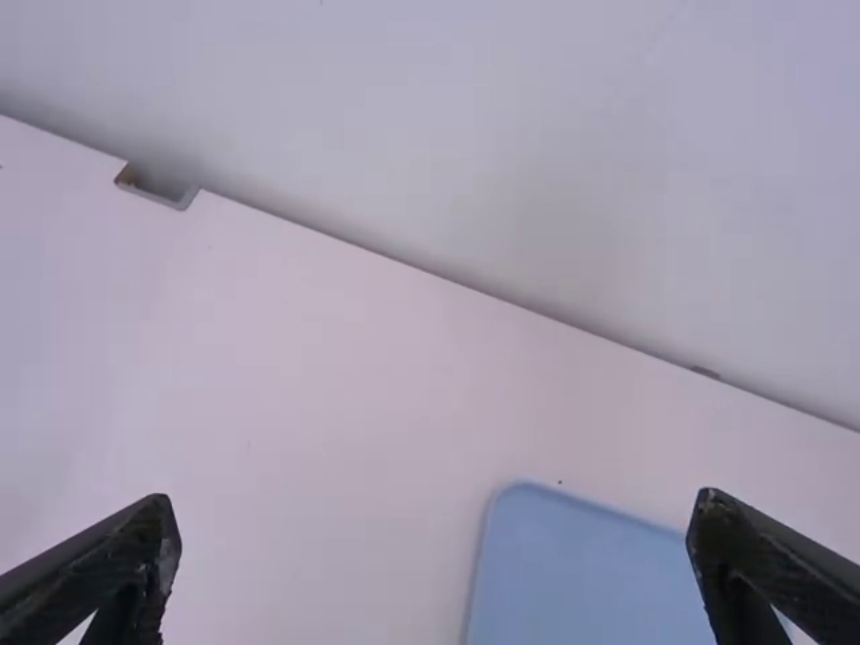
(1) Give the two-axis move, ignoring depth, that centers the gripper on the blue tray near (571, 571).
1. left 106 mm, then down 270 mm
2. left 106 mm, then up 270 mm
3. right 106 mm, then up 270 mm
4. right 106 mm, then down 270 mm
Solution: 4
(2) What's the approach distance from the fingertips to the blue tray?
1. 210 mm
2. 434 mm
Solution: 1
